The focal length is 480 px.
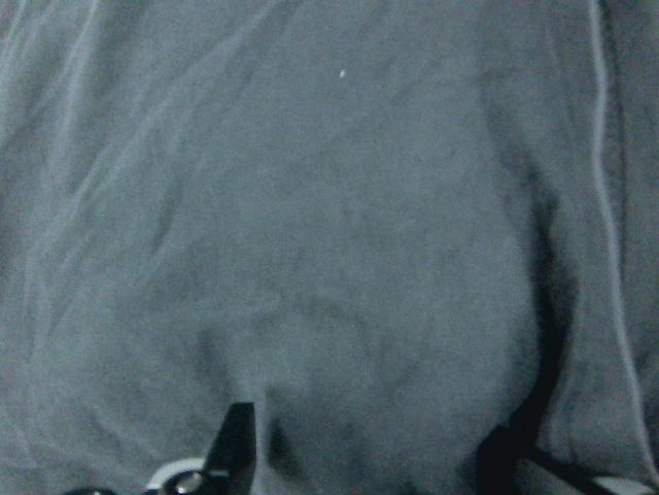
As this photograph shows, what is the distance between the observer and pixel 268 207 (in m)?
0.172

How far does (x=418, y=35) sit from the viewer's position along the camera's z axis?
6.05 inches

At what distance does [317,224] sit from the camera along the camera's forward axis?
0.167m

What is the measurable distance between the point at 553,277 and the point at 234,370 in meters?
0.108

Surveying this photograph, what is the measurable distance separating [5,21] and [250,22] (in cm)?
13.4

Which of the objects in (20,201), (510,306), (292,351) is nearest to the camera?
(510,306)

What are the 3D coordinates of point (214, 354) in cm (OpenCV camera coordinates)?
(-4.1, 3.9, 17.0)

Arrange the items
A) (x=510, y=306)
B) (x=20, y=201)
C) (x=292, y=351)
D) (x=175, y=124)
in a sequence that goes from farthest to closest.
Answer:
(x=20, y=201) > (x=175, y=124) > (x=292, y=351) > (x=510, y=306)

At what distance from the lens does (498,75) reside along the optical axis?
14.9cm

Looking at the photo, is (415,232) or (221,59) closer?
(415,232)

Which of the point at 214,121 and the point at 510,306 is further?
the point at 214,121

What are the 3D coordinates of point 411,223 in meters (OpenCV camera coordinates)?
(0.026, -0.007, 0.156)

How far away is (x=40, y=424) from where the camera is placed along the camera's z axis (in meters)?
0.195

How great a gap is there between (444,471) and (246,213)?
0.107m

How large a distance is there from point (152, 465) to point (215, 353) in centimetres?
5.0

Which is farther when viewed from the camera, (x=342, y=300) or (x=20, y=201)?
(x=20, y=201)

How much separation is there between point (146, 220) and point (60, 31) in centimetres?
9.8

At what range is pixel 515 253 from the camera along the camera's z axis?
0.467 feet

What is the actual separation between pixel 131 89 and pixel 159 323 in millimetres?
96

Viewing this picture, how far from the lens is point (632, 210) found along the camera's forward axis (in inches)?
5.10

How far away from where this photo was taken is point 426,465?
0.464 feet

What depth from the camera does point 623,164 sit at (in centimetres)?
13.1

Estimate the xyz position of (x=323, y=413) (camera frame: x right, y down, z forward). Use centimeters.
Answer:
(-0.2, 5.4, 15.4)
